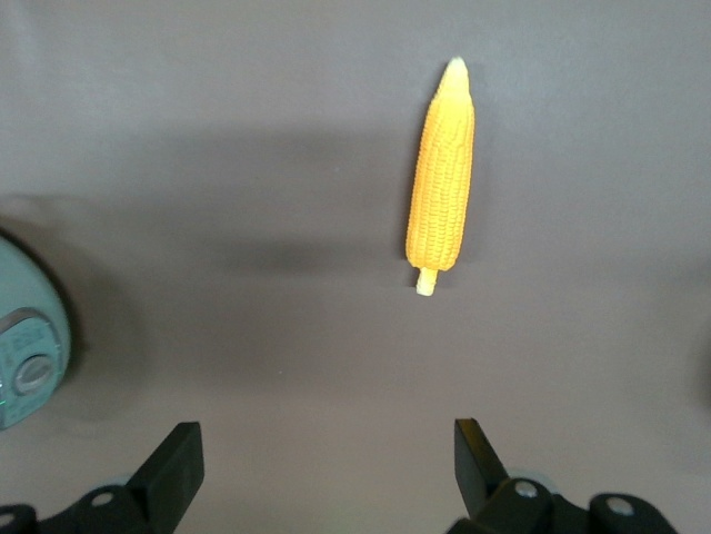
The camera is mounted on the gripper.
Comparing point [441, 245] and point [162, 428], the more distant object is point [162, 428].
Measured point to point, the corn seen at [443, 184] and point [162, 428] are 456 millimeters apart.
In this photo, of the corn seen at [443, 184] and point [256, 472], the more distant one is point [256, 472].
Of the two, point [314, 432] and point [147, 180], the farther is point [314, 432].
